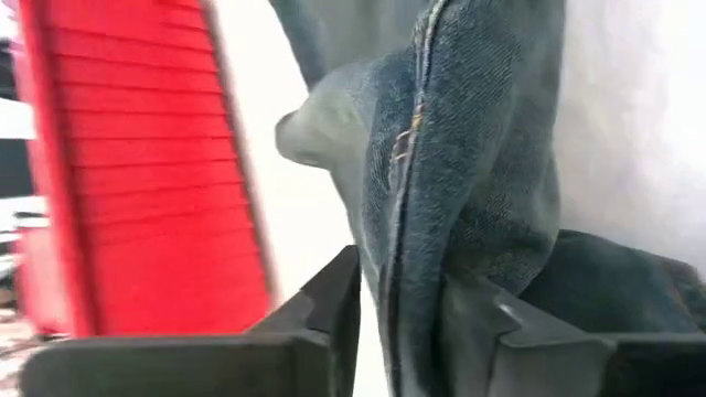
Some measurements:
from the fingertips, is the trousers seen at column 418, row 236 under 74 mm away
Yes.
